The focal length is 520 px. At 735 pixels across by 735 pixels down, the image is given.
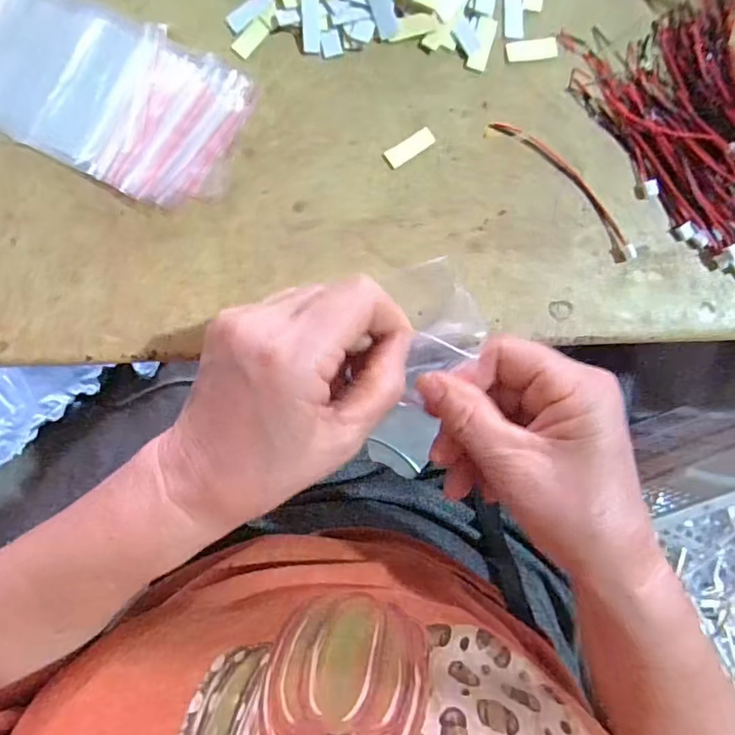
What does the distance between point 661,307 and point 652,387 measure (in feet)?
3.072

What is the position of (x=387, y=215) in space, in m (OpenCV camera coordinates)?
(0.011, -0.082, 0.281)

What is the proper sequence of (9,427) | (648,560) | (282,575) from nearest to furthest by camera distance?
(648,560)
(282,575)
(9,427)

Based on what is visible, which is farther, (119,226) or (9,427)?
(9,427)

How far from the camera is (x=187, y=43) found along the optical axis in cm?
27.6

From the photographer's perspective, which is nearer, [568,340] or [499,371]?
[499,371]

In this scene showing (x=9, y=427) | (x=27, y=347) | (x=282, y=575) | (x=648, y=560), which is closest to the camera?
(x=648, y=560)

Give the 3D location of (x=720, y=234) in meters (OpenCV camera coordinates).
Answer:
(0.192, -0.072, 0.282)

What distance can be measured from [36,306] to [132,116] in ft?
0.364

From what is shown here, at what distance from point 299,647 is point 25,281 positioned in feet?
0.760

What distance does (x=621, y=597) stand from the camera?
208 mm

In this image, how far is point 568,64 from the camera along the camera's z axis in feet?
0.947

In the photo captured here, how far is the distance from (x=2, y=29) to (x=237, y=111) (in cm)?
12.6

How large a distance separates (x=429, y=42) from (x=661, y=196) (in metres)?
0.152

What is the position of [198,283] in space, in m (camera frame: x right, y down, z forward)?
(-0.090, -0.045, 0.277)

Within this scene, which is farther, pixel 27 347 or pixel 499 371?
pixel 27 347

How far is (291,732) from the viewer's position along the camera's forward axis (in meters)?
0.213

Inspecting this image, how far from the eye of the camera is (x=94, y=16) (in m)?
0.275

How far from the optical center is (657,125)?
0.924ft

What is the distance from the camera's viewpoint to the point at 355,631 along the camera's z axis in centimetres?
26.3

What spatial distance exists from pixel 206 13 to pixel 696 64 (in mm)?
269

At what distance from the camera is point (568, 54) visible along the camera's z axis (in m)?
0.288

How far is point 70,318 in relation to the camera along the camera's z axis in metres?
0.273
